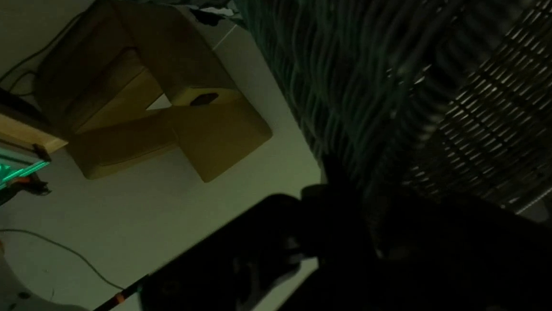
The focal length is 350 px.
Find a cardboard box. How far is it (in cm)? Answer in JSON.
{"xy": [163, 86], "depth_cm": 158.6}
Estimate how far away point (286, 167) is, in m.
2.33
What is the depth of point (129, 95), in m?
1.85
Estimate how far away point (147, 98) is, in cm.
204.7
